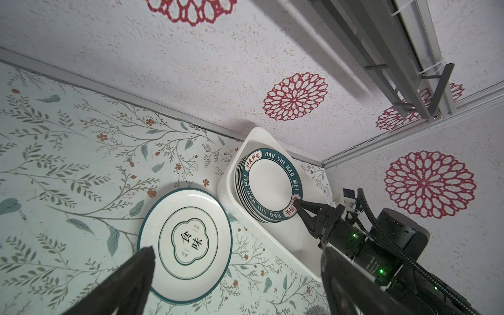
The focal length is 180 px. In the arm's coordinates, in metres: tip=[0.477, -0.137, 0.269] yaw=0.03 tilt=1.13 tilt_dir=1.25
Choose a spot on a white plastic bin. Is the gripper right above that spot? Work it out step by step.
White plastic bin: pixel (226, 177)
Going straight down, the gripper lands at: (143, 265)
Gap right in the image ≈ 0.108 m
Gap up in the image ≈ 0.147 m
Image right, in the arm's axes = (cos(yaw), sin(yaw)) = (cos(0.03), sin(0.03)) = (1.000, 0.030)
Image up, in the arm's axes = (-sin(yaw), cos(yaw)) = (-0.030, 1.000)
Move = gap right * image right + gap up * image up = 0.108 * (1.000, 0.030) + 0.147 * (-0.030, 1.000) = (0.104, 0.150) m
Target = tip + move = (0.477, -0.137) + (0.104, 0.150) = (0.581, 0.013) m
Length of the move = sqrt(0.104^2 + 0.150^2) = 0.183 m
Lined up (within 0.02 m)? 0.183 >= 0.02, so no
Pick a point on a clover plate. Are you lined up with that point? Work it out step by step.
Clover plate: pixel (185, 243)
Going straight down, the gripper lands at: (143, 265)
Gap right in the image ≈ 0.063 m
Gap up in the image ≈ 0.034 m
Image right, in the arm's axes = (cos(yaw), sin(yaw)) = (cos(0.03), sin(0.03)) = (1.000, 0.030)
Image up, in the arm's axes = (-sin(yaw), cos(yaw)) = (-0.030, 1.000)
Move = gap right * image right + gap up * image up = 0.063 * (1.000, 0.030) + 0.034 * (-0.030, 1.000) = (0.062, 0.036) m
Target = tip + move = (0.477, -0.137) + (0.062, 0.036) = (0.539, -0.101) m
Length of the move = sqrt(0.062^2 + 0.036^2) = 0.072 m
Lined up (within 0.02 m)? 0.072 >= 0.02, so no
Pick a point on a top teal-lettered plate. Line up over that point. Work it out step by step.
Top teal-lettered plate: pixel (272, 183)
Going straight down, the gripper lands at: (143, 265)
Gap right in the image ≈ 0.262 m
Gap up in the image ≈ 0.180 m
Image right, in the arm's axes = (cos(yaw), sin(yaw)) = (cos(0.03), sin(0.03)) = (1.000, 0.030)
Image up, in the arm's axes = (-sin(yaw), cos(yaw)) = (-0.030, 1.000)
Move = gap right * image right + gap up * image up = 0.262 * (1.000, 0.030) + 0.180 * (-0.030, 1.000) = (0.257, 0.188) m
Target = tip + move = (0.477, -0.137) + (0.257, 0.188) = (0.734, 0.051) m
Length of the move = sqrt(0.257^2 + 0.188^2) = 0.318 m
Lined up already (within 0.02 m)? 0.318 >= 0.02, so no
